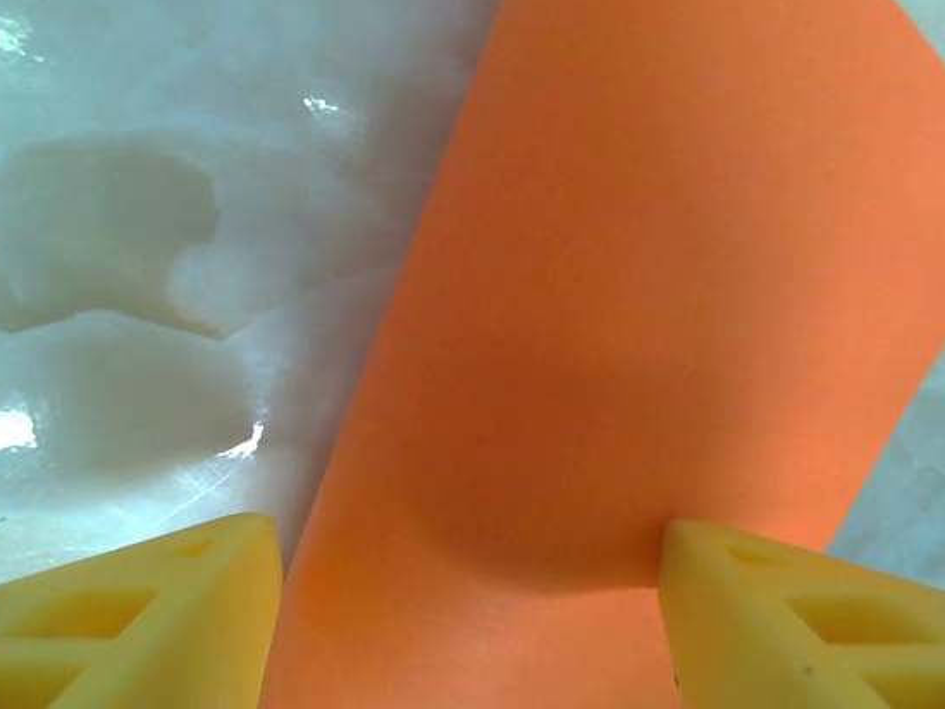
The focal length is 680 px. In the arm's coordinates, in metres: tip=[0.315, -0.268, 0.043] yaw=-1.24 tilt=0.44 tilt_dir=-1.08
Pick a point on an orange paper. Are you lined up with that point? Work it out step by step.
Orange paper: pixel (723, 209)
Where the gripper would land: (457, 527)
Error right in the picture ≈ 0.036 m
Error up in the picture ≈ 0.045 m
Picture right, in the arm's axes = (cos(yaw), sin(yaw)) = (cos(-1.24), sin(-1.24)) = (0.325, -0.946)
Picture up, in the arm's axes = (-sin(yaw), cos(yaw)) = (0.946, 0.325)
Move = error right · picture right + error up · picture up = 0.036 · (0.325, -0.946) + 0.045 · (0.946, 0.325) = (0.054, -0.019) m
Goal = tip + move = (0.315, -0.268) + (0.054, -0.019) = (0.369, -0.287) m
Distance to move = √(0.054² + (-0.019)²) = 0.057 m
Lined up (within 0.02 m)? 0.057 ≥ 0.02, so no
